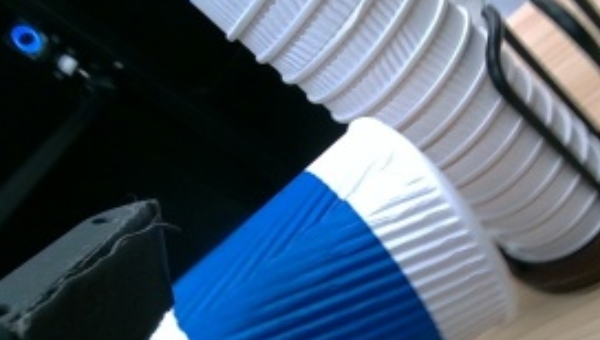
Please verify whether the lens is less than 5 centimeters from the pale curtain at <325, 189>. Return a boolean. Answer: Not in view.
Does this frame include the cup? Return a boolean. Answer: True
